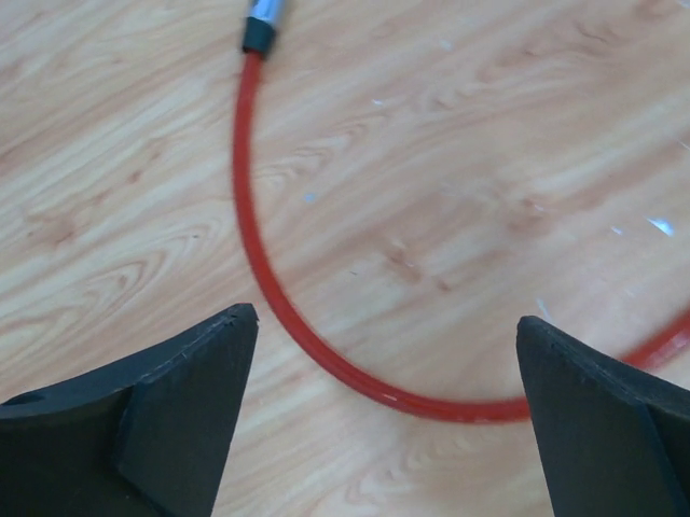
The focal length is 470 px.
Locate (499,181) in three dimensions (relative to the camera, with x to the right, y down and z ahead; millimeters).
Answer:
(104, -52, 303)

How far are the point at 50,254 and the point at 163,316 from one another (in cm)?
10.5

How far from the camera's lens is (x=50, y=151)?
38.1cm

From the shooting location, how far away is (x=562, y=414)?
0.105 m

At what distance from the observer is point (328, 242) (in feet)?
1.053

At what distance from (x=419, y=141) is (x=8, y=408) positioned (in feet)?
0.942

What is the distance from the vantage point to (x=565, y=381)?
10.4 cm

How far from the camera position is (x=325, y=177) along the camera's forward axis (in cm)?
33.0

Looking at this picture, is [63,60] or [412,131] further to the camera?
[63,60]

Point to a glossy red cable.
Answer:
[278, 312]

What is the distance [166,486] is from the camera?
0.314 feet

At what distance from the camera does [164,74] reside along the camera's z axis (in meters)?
0.372

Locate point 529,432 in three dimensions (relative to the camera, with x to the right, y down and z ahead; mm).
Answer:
(113, 106, 273)

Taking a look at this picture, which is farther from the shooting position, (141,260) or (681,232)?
(141,260)

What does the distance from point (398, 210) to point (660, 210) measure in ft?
0.552

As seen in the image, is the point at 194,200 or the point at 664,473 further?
the point at 194,200

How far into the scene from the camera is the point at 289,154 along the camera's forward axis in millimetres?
338

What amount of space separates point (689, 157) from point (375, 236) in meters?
0.210
